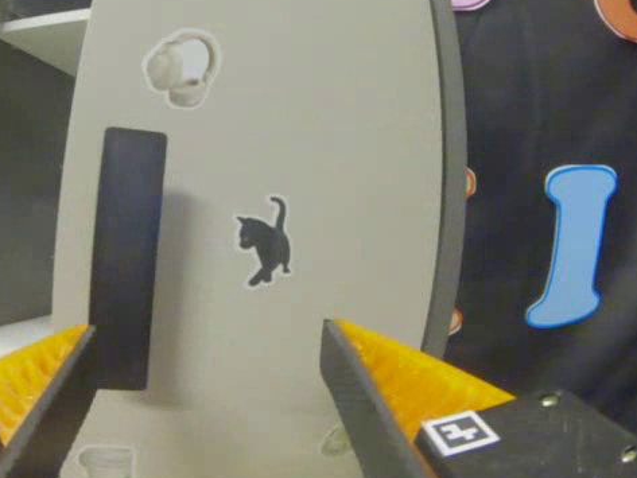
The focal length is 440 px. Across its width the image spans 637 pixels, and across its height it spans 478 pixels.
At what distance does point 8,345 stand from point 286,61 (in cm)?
50.3

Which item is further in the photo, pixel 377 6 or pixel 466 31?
pixel 466 31

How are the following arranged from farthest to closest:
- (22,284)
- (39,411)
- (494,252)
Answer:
(494,252), (22,284), (39,411)

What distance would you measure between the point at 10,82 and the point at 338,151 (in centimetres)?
46.3

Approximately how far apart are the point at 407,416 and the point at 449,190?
24.0 centimetres

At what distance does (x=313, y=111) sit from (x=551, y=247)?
1.928ft

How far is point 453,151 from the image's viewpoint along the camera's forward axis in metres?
0.31

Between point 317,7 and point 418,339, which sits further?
point 418,339

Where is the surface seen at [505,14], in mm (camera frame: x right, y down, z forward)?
(355, -403, 609)

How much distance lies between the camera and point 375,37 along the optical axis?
0.28 metres

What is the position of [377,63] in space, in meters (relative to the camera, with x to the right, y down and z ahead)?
(0.048, -0.137, 0.283)

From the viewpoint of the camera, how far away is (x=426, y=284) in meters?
0.33

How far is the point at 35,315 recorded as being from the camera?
1.845 ft

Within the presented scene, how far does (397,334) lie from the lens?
322mm

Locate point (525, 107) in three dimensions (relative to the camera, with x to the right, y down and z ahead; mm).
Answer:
(358, -219, 634)

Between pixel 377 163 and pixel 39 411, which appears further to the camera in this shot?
pixel 377 163

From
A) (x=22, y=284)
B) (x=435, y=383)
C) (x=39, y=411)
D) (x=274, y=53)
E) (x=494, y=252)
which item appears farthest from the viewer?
(x=494, y=252)

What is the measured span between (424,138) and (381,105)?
4.5 cm

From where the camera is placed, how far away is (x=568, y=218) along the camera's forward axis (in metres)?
0.66

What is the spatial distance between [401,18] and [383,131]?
0.11m

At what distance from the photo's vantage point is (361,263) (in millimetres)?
297

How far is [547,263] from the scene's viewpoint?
677 mm

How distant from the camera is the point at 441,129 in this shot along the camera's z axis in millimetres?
314
